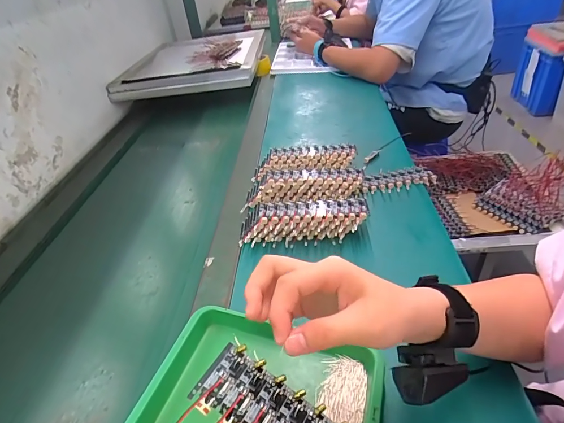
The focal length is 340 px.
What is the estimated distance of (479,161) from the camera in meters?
1.01

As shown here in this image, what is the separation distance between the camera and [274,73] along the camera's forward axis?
3.909 feet

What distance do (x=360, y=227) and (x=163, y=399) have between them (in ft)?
1.08

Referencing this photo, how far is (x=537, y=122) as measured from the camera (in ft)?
6.73

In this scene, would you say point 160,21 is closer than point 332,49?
No

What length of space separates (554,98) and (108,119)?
2340 millimetres

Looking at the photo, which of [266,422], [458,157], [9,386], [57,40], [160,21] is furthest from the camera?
[160,21]

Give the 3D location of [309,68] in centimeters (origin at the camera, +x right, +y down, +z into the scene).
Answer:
(9.4, -48.9, 117.7)

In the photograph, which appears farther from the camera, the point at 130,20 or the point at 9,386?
the point at 130,20

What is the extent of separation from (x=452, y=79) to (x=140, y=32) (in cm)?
112.7

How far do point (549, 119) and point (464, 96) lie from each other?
1298mm

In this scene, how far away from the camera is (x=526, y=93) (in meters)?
2.17

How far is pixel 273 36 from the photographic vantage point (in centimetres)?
170.0

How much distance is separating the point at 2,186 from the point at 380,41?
97.0 centimetres

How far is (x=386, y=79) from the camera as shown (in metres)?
1.06

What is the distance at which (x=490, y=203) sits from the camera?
2.925 ft

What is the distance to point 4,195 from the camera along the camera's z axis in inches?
25.54

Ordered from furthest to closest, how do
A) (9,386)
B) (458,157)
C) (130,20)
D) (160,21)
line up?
(160,21)
(130,20)
(458,157)
(9,386)

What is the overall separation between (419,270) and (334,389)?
0.22 m

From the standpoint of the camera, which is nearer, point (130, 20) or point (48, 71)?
point (48, 71)

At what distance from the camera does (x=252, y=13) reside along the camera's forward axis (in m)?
2.35

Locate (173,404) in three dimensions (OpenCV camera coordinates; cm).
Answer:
(-10.9, 19.5, 34.5)

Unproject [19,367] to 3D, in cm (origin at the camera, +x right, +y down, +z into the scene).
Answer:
(-57.6, 34.3, 75.4)
